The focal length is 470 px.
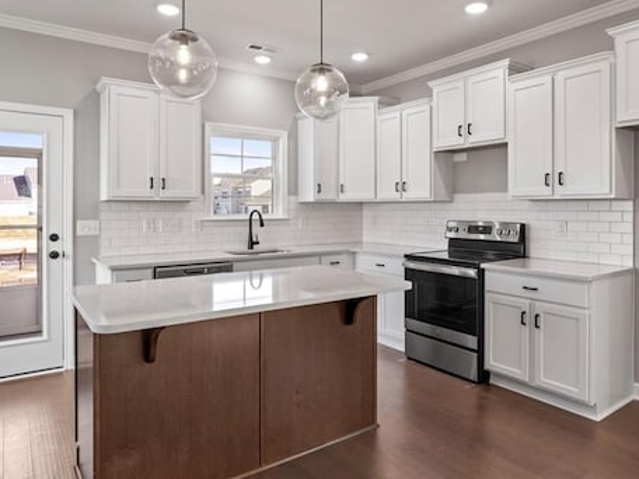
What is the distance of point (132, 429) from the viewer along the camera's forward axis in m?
2.07

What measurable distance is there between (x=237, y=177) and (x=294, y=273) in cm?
220

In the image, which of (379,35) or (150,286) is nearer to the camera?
(150,286)

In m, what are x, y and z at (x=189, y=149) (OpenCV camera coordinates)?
(-1.14, -0.80, 4.18)

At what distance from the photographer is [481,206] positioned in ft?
14.1

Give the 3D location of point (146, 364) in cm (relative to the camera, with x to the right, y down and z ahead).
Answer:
(-75, 54, 209)

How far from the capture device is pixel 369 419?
288 cm

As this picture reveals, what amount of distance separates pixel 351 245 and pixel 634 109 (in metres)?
3.04

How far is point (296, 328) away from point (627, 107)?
2.48 metres

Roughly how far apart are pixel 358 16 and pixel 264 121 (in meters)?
1.72

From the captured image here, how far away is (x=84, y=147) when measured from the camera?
398 centimetres

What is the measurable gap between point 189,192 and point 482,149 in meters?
2.65

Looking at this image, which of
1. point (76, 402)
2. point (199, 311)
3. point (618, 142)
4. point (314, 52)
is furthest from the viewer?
point (314, 52)

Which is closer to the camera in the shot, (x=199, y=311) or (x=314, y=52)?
(x=199, y=311)

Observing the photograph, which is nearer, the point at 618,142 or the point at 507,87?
the point at 618,142

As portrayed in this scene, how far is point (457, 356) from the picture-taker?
376cm

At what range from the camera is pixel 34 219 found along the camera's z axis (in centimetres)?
382

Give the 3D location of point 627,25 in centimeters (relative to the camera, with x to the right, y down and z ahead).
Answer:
(193, -134, 289)

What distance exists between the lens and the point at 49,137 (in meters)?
3.83

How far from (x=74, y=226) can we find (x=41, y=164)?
0.55m

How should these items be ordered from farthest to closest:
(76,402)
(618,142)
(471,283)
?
(471,283)
(618,142)
(76,402)

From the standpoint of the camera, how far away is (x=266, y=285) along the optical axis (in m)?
2.60

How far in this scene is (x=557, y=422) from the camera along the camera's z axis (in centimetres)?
300
